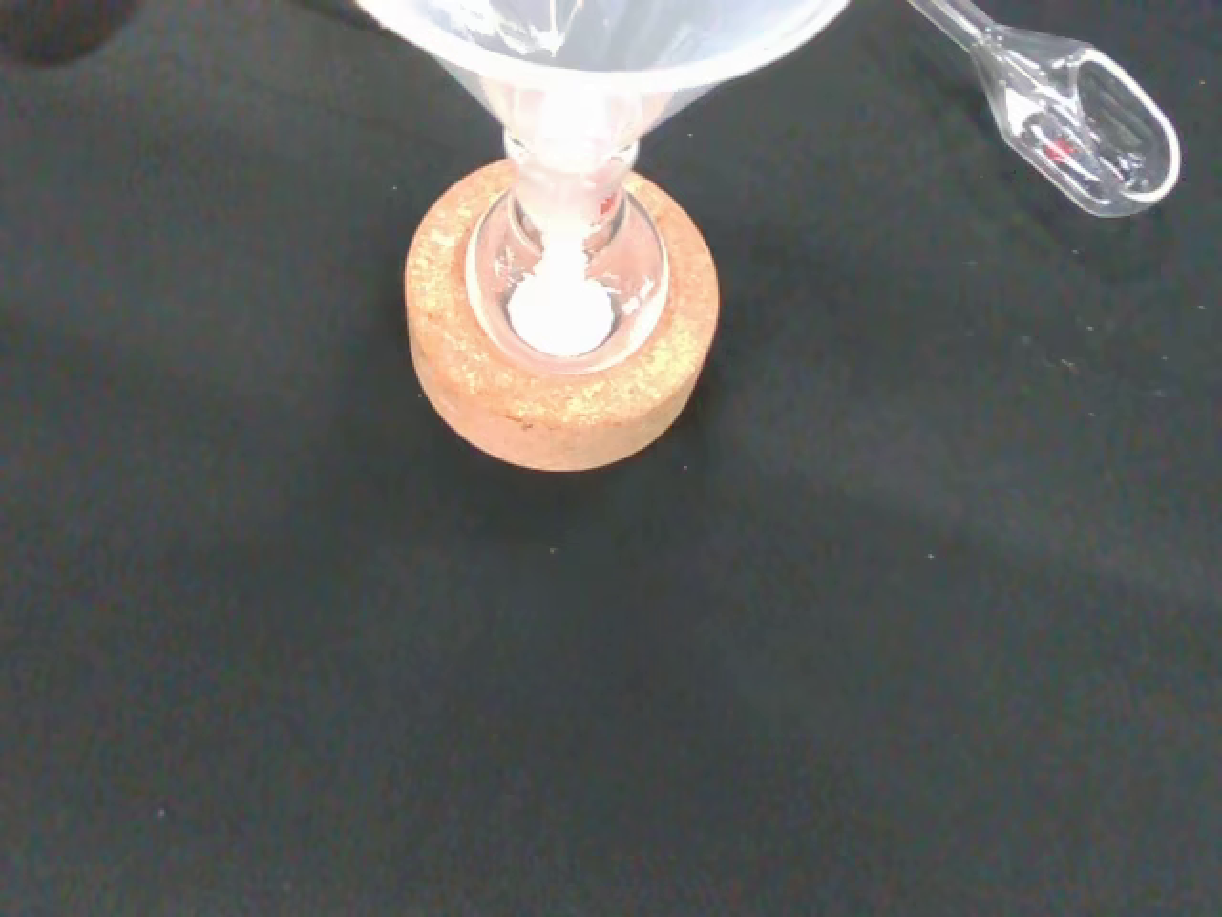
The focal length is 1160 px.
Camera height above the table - 28.2 cm
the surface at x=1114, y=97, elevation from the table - 2.0 cm
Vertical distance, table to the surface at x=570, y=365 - 3.1 cm
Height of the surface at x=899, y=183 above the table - 0.0 cm
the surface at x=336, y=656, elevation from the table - 0.0 cm
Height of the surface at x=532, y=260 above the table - 4.7 cm
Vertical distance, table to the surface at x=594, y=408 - 2.9 cm
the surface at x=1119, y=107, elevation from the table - 1.9 cm
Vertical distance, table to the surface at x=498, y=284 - 3.6 cm
